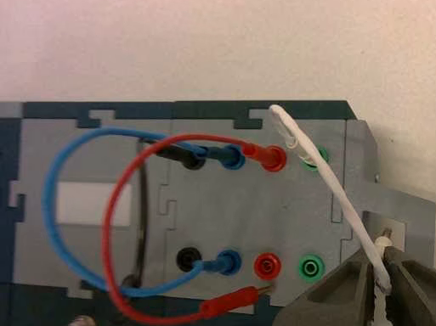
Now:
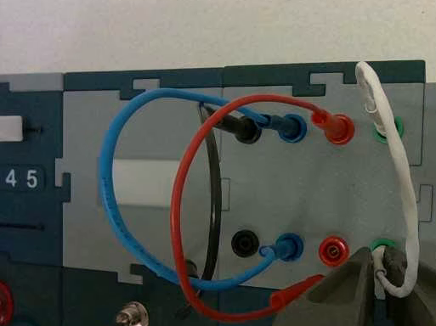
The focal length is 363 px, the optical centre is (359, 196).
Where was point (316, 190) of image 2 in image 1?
[253, 211]
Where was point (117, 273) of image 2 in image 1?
[67, 289]
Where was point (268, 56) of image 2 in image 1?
[224, 87]
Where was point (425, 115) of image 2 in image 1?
[346, 147]
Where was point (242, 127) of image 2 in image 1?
[186, 156]
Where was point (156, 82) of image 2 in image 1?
[111, 113]
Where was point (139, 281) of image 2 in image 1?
[89, 296]
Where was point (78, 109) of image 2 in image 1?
[36, 136]
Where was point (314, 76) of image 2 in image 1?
[252, 112]
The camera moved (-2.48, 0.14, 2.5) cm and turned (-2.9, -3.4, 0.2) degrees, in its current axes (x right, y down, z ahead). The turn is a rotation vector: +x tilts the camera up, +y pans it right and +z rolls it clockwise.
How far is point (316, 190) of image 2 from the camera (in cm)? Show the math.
Match in image 1: (253, 211)
Lens distortion: small
Corrected for the turn = (253, 211) rotated by (2.9, 3.4, -0.2) degrees = (276, 193)
Shift in x = 276 - 316 = -40 px
Pixels from centre = 276 - 359 = -83 px
Depth = (focal length × move right - pixels from centre × move ahead) / shift = (363 × (-2.48) - (-83) × 2.5) / (-40) = (-900.24 - (-207.5)) / (-40) = -692.74 / (-40) = 17.3 cm
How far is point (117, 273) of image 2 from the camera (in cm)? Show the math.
Match in image 1: (67, 289)
Lens distortion: small
Corrected for the turn = (67, 289) rotated by (2.9, 3.4, -0.2) degrees = (104, 267)
Shift in x = 104 - 117 = -13 px
Pixels from centre = 104 - 359 = -255 px
Depth = (focal length × move right - pixels from centre × move ahead) / shift = (363 × (-2.48) - (-255) × 2.5) / (-13) = (-900.24 - (-637.5)) / (-13) = -262.74 / (-13) = 20.2 cm
